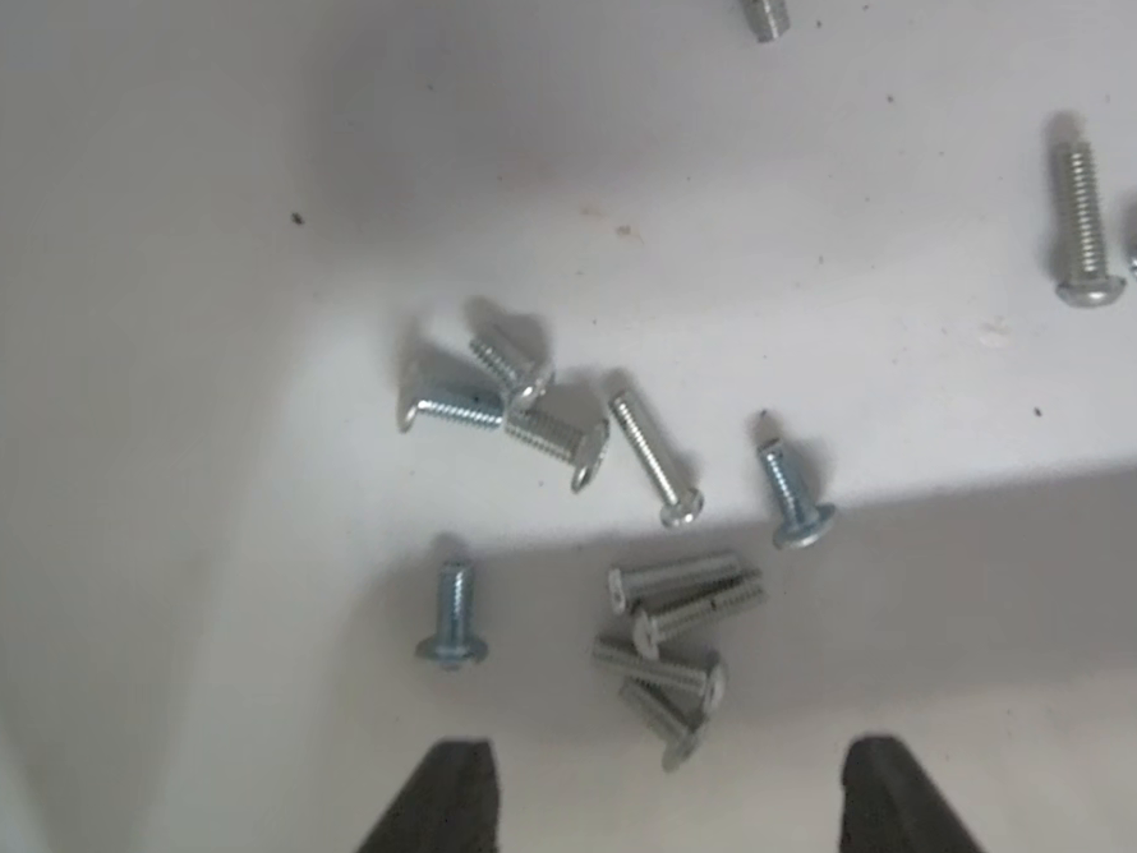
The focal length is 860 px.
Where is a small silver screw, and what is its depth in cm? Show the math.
Location: (1087, 286)
Endpoints: (1087, 142), (1090, 306)
Span in the image = √((1090 − 1087)² + (306 − 142)²) = 164 px
Real span ≈ 2.3 cm
Distance = focal length × real span ÷ span in the image = 860 × 2.3 ÷ 164 = 12.1 cm
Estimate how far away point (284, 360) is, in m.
0.131
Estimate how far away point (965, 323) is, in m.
0.135
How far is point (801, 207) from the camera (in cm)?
13.0
